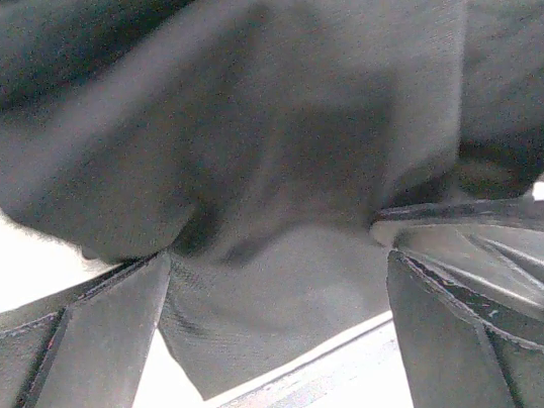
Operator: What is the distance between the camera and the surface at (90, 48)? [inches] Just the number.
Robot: 4
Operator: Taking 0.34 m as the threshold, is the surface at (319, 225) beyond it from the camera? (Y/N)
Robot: N
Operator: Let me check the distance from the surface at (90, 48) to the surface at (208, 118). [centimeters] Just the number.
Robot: 3
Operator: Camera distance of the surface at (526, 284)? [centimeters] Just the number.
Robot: 13
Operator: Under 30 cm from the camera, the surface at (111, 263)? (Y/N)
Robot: Y
